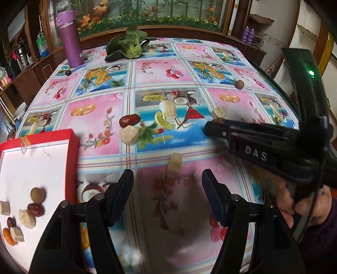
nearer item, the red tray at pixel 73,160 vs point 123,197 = Point 123,197
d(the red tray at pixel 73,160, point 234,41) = 158.3 centimetres
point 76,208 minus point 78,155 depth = -8.7 centimetres
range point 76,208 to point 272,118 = 36.0 centimetres
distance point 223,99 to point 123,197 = 24.1 centimetres
